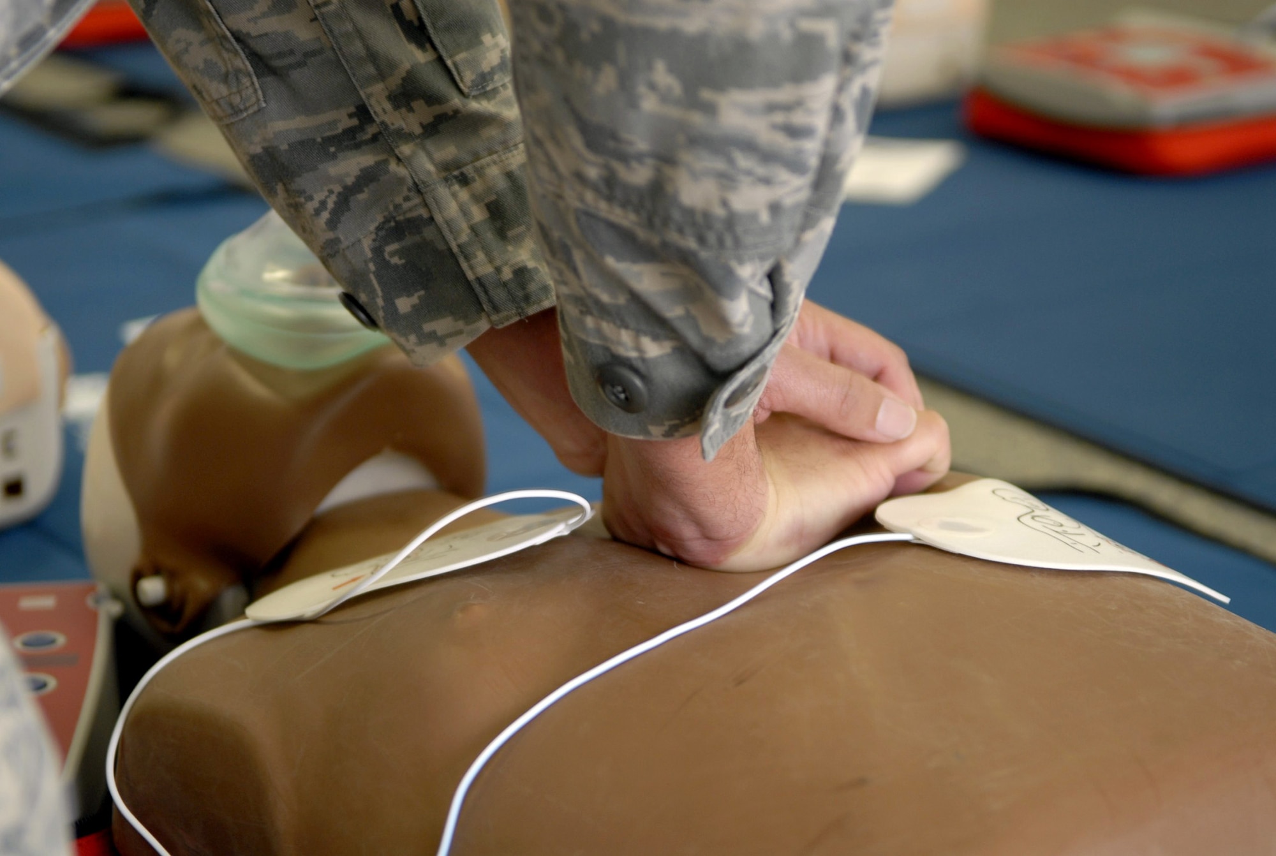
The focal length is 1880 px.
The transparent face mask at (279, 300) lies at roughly 86.0 cm from the camera.
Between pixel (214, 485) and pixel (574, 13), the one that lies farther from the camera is pixel (214, 485).
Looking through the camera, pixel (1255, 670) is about 65.0 cm away.
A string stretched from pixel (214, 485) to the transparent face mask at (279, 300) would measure 9.0 cm.
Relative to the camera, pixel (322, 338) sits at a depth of 85.8 cm.
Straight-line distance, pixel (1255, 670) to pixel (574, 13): 32.4 cm.
